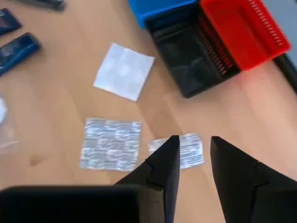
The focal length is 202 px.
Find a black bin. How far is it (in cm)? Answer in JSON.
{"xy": [188, 59], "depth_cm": 38.6}
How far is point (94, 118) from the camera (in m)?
0.338
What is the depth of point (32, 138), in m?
0.318
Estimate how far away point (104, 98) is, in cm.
34.9
